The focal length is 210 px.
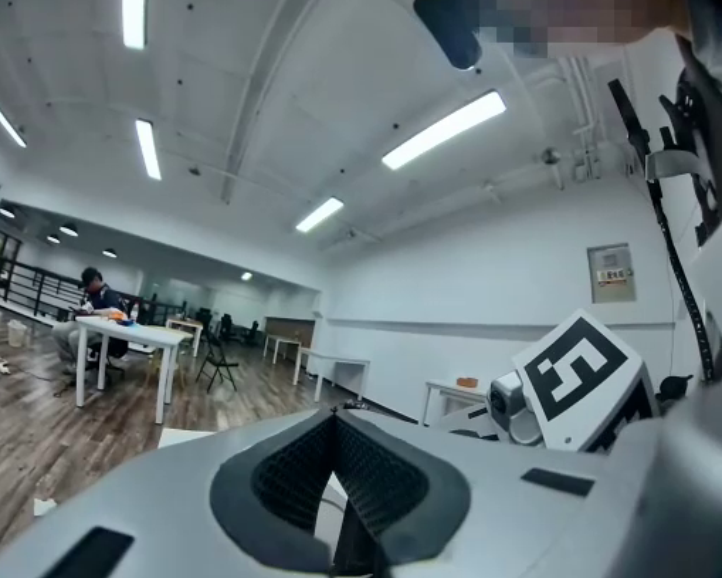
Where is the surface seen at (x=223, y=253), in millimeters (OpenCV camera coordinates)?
(-2702, -750, 3724)

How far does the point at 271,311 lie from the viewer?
570.1cm

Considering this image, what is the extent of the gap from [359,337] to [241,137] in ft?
12.527

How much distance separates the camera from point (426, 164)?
2.541 meters

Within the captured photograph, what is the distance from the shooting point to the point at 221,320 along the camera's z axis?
193.52 inches

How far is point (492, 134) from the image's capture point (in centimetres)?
190.1

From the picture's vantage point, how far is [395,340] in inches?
134.88

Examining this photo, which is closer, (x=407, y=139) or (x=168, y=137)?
(x=407, y=139)

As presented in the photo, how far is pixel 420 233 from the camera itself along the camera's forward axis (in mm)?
3445

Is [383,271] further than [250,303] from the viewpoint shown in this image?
No

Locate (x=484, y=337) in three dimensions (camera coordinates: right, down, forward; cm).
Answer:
(149.6, 55.6, 241.4)

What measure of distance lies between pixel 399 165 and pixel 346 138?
3.022 feet

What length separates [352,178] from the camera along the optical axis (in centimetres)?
288.8

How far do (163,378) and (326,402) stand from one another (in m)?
2.366

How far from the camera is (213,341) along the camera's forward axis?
2519mm

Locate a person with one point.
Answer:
(94, 301)

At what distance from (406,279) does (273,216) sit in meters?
3.065

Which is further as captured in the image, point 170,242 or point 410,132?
point 170,242
